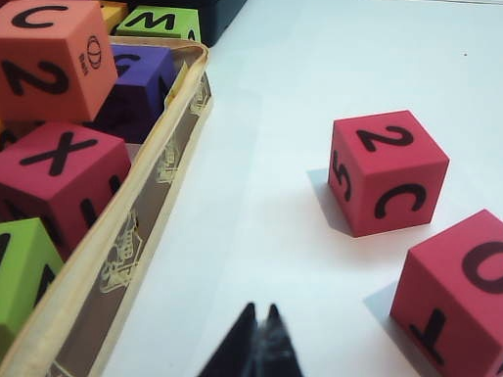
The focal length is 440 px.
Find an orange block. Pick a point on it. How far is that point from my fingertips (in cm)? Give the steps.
Where the fingertips would meet: at (260, 321), depth: about 9.5 cm
Orange block: at (48, 61), depth: about 22.8 cm
Forward = object depth - fingertip depth = 22.8 - 9.5 = 13.3 cm
Right of the fingertips: about -12.1 cm
Down from the fingertips: about -8.0 cm
Total distance = sqrt(forward^2 + right^2 + down^2) = sqrt(13.3^2 + (-12.1)^2 + (-8.0)^2) = 19.7 cm
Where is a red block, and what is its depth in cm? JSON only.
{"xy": [388, 165], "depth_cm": 23.6}
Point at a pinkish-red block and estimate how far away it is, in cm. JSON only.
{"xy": [479, 299], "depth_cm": 17.5}
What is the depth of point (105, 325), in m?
0.203
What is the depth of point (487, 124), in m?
0.360
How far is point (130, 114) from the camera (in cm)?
30.0
